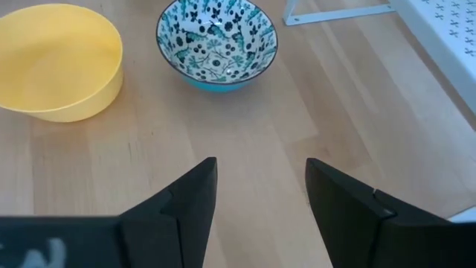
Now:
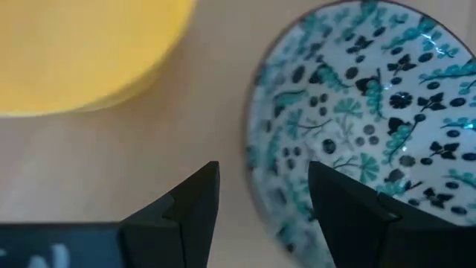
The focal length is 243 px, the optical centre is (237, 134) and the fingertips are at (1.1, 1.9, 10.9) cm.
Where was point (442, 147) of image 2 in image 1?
[252, 30]
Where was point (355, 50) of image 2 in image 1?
[194, 19]
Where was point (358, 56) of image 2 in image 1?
[197, 20]
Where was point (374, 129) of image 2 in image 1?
[230, 45]
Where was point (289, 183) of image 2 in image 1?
[207, 83]
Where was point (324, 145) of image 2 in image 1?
[214, 63]
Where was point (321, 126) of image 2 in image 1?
[207, 57]
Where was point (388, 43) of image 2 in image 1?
[202, 8]
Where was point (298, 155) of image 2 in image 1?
[204, 73]
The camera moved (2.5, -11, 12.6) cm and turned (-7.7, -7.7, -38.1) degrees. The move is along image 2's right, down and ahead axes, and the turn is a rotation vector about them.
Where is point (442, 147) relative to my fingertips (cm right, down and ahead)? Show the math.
In image 1: (252, 30)
Lens distortion: small
Without the rotation = (252, 30) rotated by (7.7, 7.7, 38.1) degrees = (364, 33)
Shift in y = 33 - 147 = -114 px
Pixels from centre = 33 - 134 = -101 px
Depth = (focal length * move down - pixels from centre * move ahead) / shift = (243 * (-11) - (-101) * 12.6) / (-114) = (-2673 - (-1272.6)) / (-114) = -1400.4 / (-114) = 12.3 cm
Right of the camera = (x - centre x) * depth / focal length = (442 - 237) * 12.3 / 243 = 10.4 cm
Down from the camera = (y - centre y) * depth / focal length = (147 - 134) * 12.3 / 243 = 0.7 cm
Offset = (right, down, depth) - fingertips = (10.4, 0.7, 12.3) - (1.1, 1.9, 10.9) = (9.3, -1.2, 1.4) cm
Between the fingers? no
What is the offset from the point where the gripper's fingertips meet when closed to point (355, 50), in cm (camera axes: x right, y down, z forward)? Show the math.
In image 1: (194, 19)
Lens distortion: small
Without the rotation = (194, 19) rotated by (7.7, 7.7, 38.1) degrees = (320, -14)
Shift in y = -14 - 50 = -64 px
Pixels from centre = -14 - 134 = -148 px
Depth = (focal length * move down - pixels from centre * move ahead) / shift = (243 * (-11) - (-148) * 12.6) / (-64) = (-2673 - (-1864.8)) / (-64) = -808.2 / (-64) = 12.6 cm
Right of the camera = (x - centre x) * depth / focal length = (355 - 237) * 12.6 / 243 = 6.1 cm
Down from the camera = (y - centre y) * depth / focal length = (50 - 134) * 12.6 / 243 = -4.4 cm
Offset = (right, down, depth) - fingertips = (6.1, -4.4, 12.6) - (1.1, 1.9, 10.9) = (5.0, -6.3, 1.7) cm
Between the fingers? no
